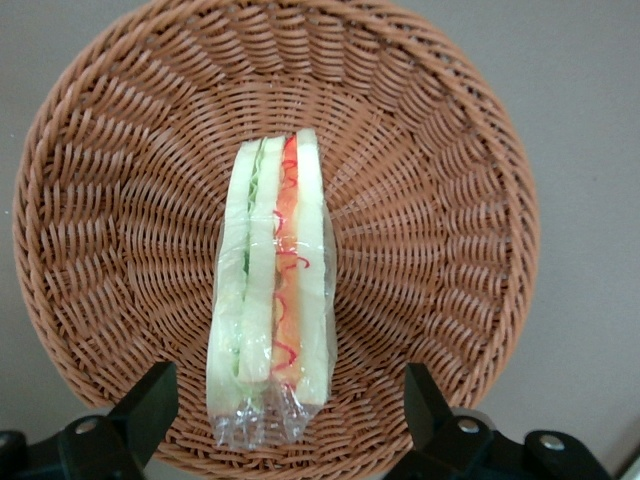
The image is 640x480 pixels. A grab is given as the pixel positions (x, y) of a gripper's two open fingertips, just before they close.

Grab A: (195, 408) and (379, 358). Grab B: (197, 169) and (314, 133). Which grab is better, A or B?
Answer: A

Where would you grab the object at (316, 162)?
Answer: [[193, 282], [349, 254]]

